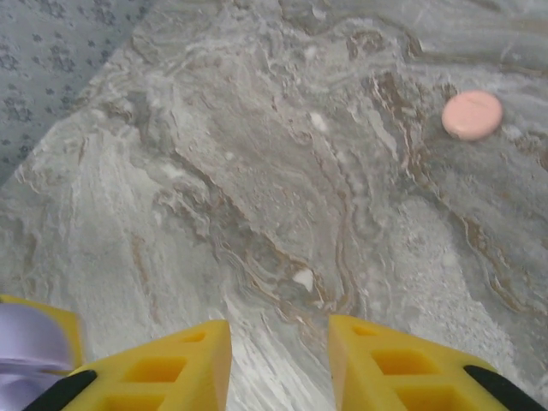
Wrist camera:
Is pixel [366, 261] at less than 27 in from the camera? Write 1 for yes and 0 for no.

1

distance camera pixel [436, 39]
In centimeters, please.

Approximately 36.9 cm.

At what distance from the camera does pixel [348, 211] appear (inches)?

Approximately 13.0 in.

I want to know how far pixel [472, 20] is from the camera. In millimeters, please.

Approximately 363 mm.

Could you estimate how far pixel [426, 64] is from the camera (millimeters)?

Approximately 362 mm.

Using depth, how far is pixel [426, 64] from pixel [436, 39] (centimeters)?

Approximately 3.5 cm.

